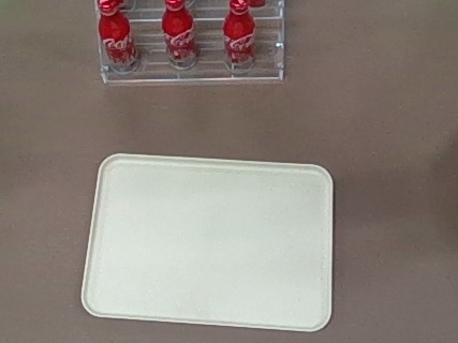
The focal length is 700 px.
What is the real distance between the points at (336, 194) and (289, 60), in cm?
25.1
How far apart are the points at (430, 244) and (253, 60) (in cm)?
41.8
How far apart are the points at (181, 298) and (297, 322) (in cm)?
17.6
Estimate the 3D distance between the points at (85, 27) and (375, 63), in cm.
51.2
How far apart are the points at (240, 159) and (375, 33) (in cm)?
33.3
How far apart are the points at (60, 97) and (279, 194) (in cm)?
40.9
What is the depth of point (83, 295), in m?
1.06
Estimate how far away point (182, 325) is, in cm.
103.9
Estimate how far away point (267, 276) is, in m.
1.06
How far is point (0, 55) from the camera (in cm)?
123.5
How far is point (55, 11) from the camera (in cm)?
126.2
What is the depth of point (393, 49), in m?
1.20
